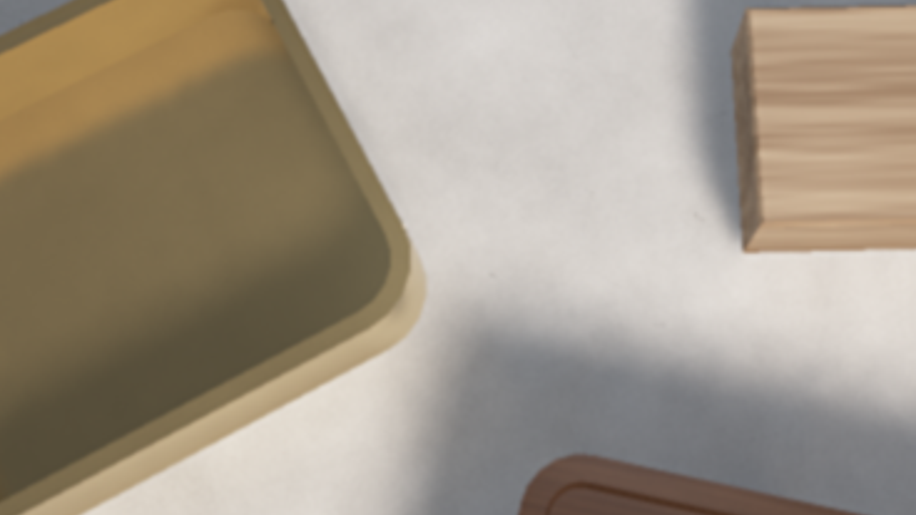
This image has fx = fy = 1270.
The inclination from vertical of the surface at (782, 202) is 90°.
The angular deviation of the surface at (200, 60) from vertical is 90°.
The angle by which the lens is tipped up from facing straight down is 13°.
